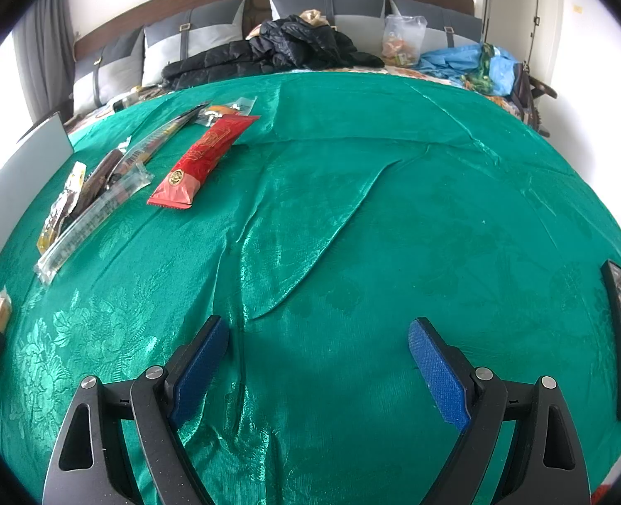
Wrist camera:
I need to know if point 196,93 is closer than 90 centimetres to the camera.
yes

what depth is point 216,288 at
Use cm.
roughly 12.9 centimetres

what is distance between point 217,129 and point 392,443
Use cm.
roughly 24.8 centimetres

